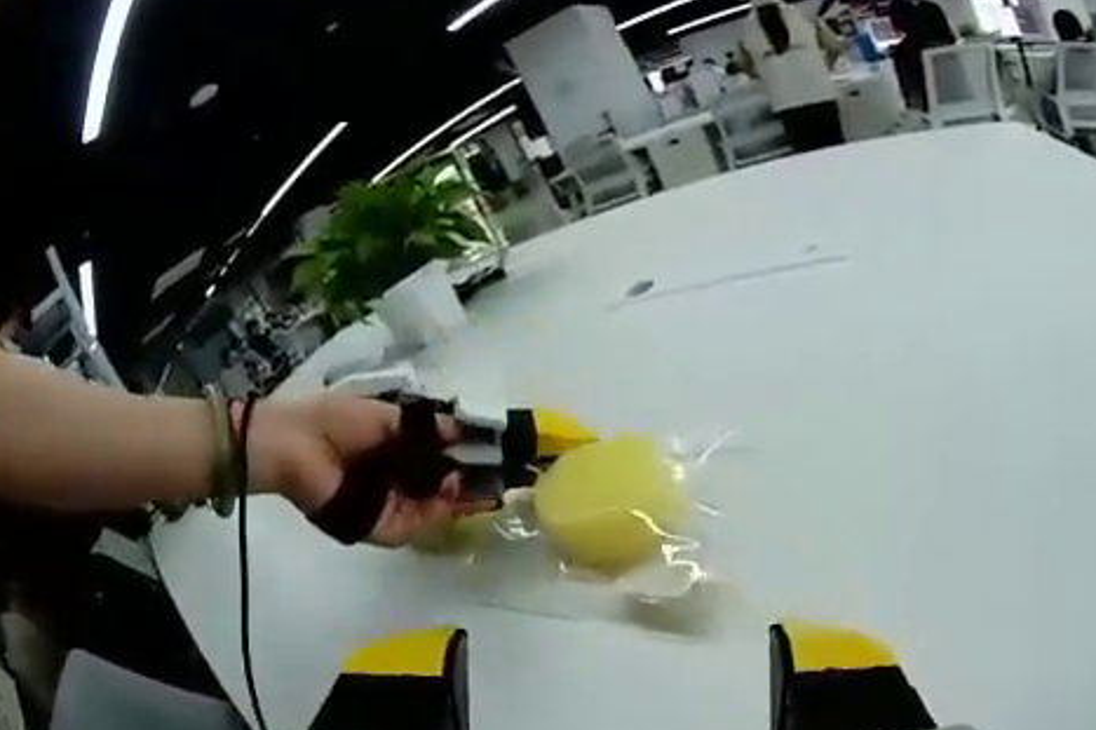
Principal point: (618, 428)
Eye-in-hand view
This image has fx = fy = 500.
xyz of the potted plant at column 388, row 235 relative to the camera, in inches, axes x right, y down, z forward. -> [-14.8, -11.6, 28.2]
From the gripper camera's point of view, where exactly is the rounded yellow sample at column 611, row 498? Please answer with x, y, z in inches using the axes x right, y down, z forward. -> [-0.1, 1.7, 9.9]
